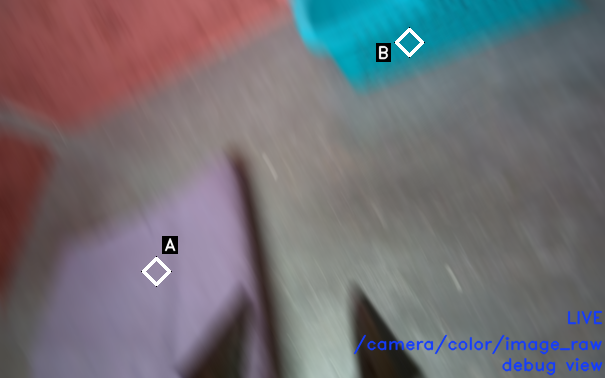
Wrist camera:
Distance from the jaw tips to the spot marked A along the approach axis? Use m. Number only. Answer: 0.158
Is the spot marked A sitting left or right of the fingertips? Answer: left
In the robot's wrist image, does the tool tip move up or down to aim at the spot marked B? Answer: up
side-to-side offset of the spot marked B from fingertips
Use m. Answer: 0.111 to the right
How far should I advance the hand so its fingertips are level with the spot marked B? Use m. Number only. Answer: 0.195
